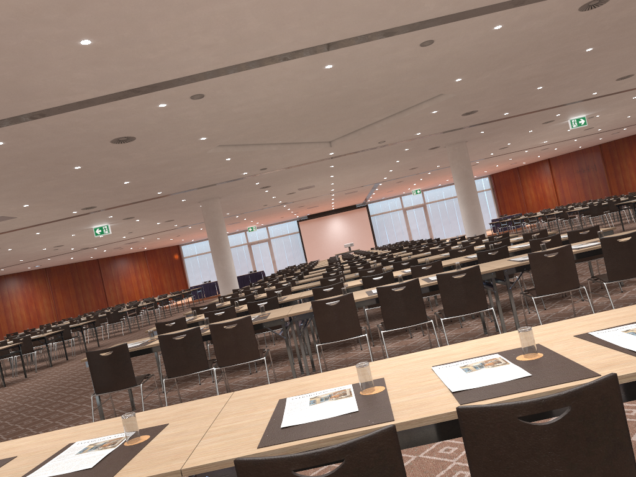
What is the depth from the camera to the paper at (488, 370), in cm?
212.4
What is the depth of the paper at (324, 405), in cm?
215.6
